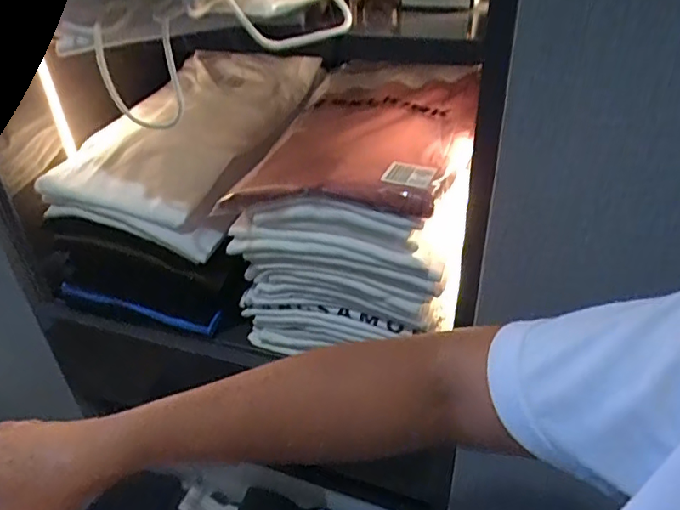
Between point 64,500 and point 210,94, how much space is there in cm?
53.1

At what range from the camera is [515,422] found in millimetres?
279

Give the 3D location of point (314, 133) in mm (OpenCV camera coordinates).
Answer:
(-26, -126, 555)

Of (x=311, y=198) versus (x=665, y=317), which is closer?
(x=665, y=317)

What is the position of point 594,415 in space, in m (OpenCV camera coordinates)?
(0.117, 0.074, 0.248)

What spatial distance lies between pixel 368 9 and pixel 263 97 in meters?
0.188

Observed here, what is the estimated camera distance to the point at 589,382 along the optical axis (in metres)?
0.250

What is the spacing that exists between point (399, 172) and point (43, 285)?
0.496 metres

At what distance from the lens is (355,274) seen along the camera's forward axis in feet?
1.662

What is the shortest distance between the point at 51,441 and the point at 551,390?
10.83 inches

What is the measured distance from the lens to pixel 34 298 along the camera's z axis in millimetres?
704

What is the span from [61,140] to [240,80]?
245 millimetres

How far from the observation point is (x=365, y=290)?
0.516m

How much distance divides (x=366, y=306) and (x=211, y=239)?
18.1 centimetres

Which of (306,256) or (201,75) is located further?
(201,75)

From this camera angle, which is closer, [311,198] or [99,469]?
[99,469]

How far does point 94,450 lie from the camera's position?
11.97 inches

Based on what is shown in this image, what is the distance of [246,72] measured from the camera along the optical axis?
757 millimetres

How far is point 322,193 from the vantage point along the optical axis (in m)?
0.470

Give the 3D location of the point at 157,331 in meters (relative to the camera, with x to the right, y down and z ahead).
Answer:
(-0.221, 0.093, 0.653)

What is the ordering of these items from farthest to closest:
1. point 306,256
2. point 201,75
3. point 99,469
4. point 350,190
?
point 201,75
point 306,256
point 350,190
point 99,469

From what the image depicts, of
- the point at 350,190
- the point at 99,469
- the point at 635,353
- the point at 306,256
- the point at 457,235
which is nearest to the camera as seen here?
the point at 635,353

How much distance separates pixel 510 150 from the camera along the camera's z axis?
0.378 metres
